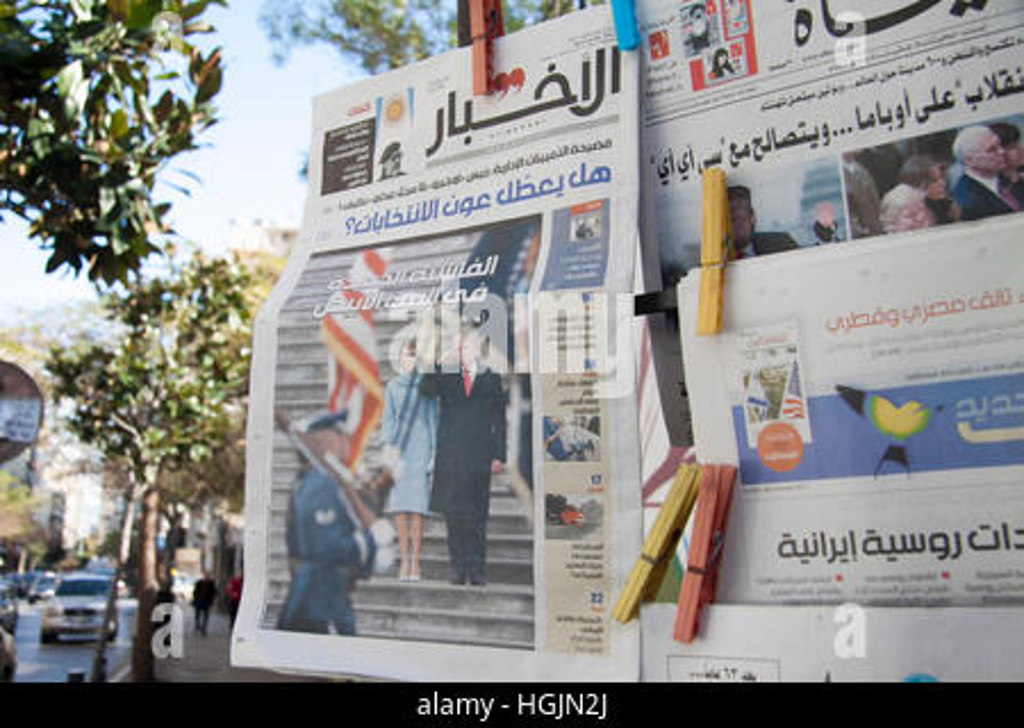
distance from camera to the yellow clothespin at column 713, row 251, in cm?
It's 62.0 centimeters away.
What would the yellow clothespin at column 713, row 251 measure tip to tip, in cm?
Roughly 7.2 centimeters.
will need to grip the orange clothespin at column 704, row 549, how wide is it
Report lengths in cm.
About 1.2 centimeters.
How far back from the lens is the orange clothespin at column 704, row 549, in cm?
Close to 59.3 centimeters.
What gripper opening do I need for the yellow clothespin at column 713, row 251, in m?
Somewhere near 0.012 meters.
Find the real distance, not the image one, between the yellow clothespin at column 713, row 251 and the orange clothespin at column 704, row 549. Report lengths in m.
It's about 0.127 meters.
